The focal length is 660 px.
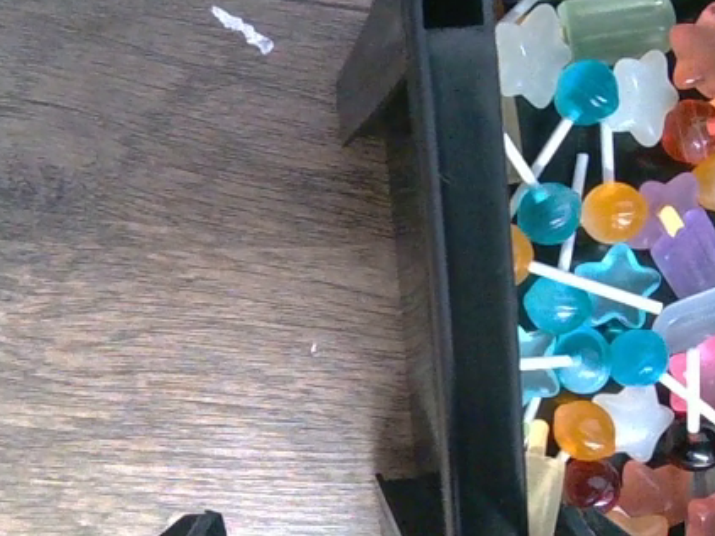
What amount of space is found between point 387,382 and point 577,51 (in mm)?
89

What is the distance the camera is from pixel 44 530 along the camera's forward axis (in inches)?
5.85

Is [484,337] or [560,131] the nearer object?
[484,337]

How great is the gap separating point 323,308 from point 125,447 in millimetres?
55

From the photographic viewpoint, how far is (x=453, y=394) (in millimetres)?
69

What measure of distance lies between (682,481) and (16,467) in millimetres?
158

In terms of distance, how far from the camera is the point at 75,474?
0.15 meters

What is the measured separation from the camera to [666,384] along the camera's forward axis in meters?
0.15

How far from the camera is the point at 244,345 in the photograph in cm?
15.3

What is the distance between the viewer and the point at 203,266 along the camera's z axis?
0.15m

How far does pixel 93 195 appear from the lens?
147mm

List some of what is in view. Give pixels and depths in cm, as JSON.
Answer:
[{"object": "candies", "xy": [636, 286], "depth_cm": 15.4}]

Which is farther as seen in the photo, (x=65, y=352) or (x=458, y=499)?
(x=65, y=352)

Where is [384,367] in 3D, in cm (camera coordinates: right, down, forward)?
(0.7, 2.4, 15.7)

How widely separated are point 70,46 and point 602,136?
0.394 ft

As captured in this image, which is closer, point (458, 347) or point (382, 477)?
point (458, 347)

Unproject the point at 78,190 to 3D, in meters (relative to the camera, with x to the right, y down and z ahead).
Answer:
(-0.060, -0.017, 0.147)

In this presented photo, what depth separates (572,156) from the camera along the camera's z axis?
156 mm
